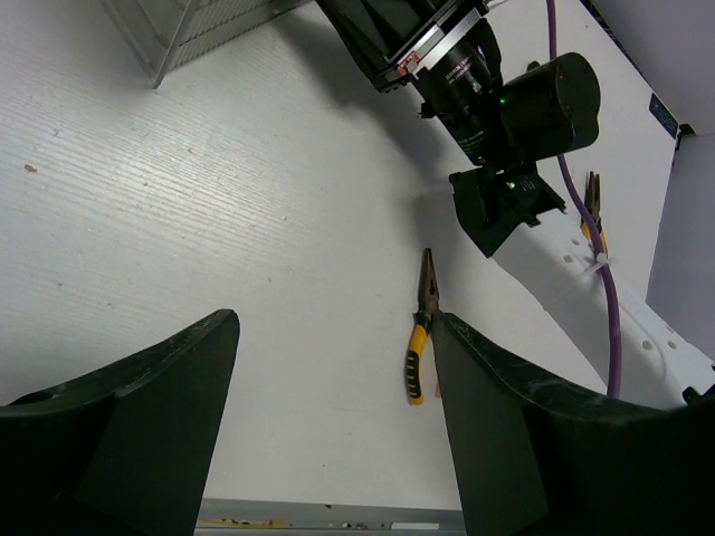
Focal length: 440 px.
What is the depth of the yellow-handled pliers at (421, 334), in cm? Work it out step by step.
True size ≈ 15.0 cm
Edge pixels: (411, 403), (433, 264)
Size in pixels = sqrt((433 - 411)^2 + (403 - 264)^2) = 141 px
Distance from the camera = focal length * true size / size in pixels = 440 * 15.0 / 141 = 46.8 cm
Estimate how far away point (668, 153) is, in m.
0.76
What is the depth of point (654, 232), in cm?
74.8
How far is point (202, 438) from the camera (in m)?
0.12
